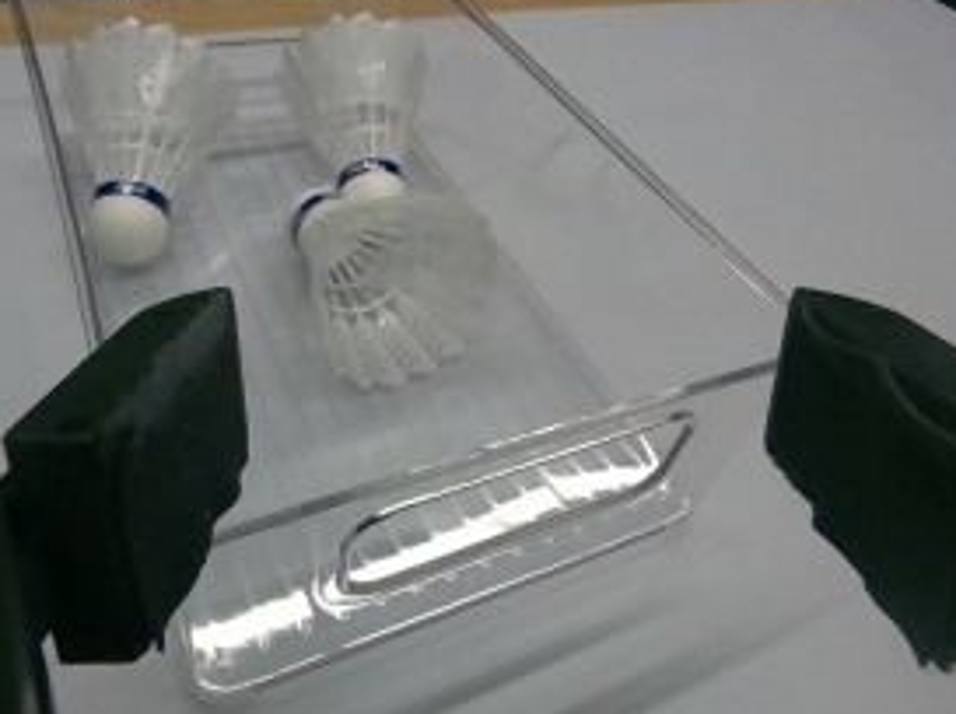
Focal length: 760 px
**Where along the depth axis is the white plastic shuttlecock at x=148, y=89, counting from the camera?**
26.4 centimeters

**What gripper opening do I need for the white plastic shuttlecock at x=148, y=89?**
5.1 centimeters

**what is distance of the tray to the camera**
14.3 centimeters

